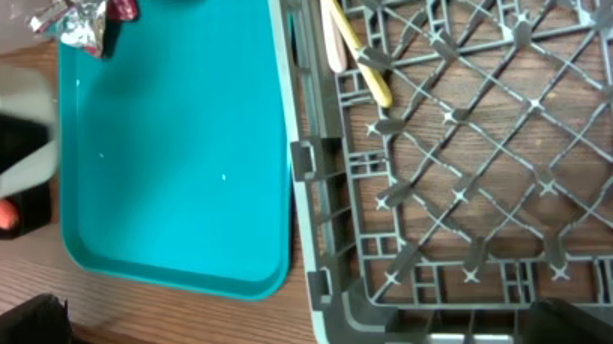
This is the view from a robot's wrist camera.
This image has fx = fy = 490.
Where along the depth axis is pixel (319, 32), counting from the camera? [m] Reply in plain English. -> Relative to the camera, pixel (319, 32) sits at a depth of 0.398 meters.
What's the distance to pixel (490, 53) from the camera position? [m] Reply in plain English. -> Pixel (490, 53) has a depth from the camera of 0.382 meters.
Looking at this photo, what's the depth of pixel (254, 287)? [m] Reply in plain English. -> The range from the camera to pixel (254, 287) is 0.487 meters.
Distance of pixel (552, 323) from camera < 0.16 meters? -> yes
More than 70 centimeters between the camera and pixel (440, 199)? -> no
